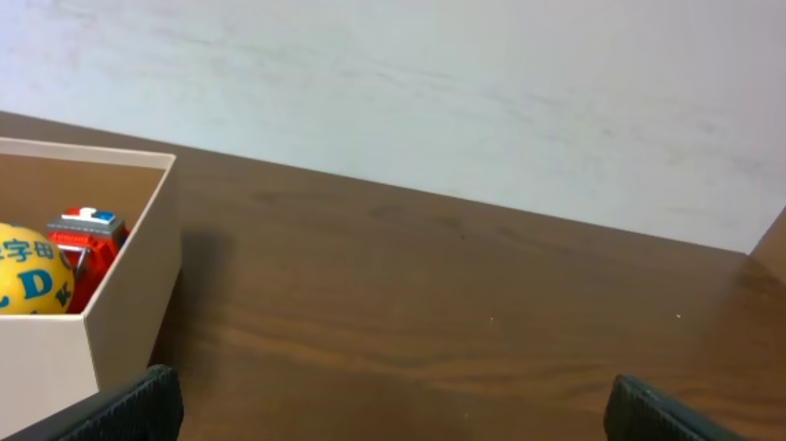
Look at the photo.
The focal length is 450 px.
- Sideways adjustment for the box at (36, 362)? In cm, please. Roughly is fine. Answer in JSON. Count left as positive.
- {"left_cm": 15}
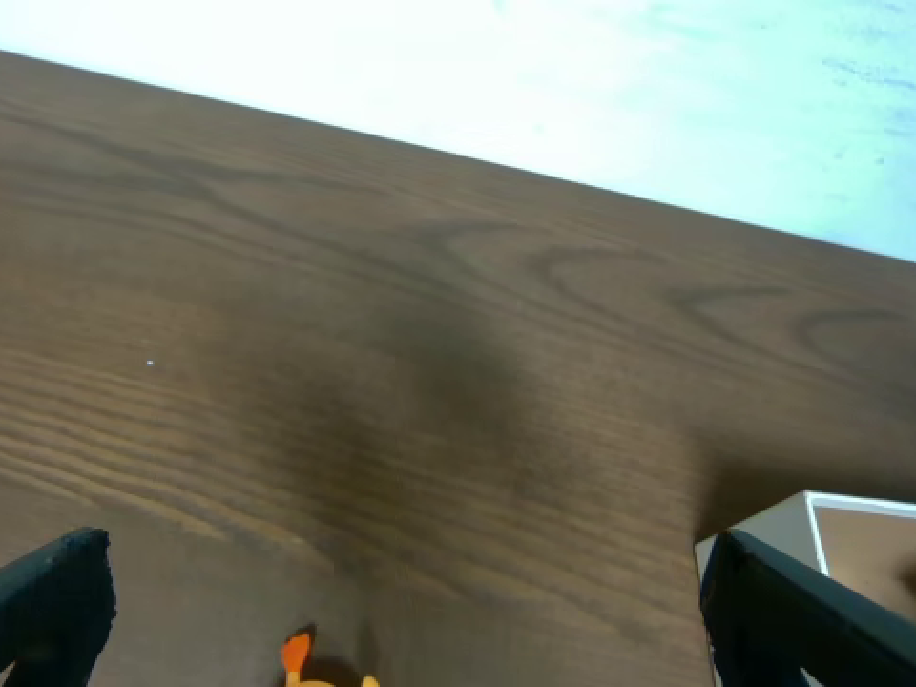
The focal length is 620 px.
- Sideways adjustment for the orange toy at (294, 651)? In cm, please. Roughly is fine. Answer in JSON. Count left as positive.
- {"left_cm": 5}
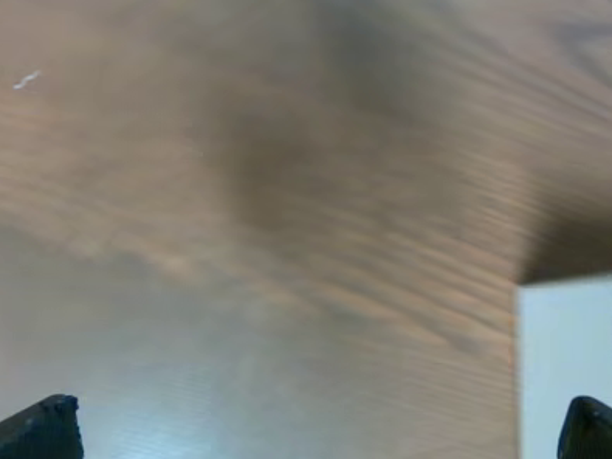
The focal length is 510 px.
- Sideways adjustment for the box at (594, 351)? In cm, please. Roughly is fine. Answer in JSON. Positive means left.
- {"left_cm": -15}
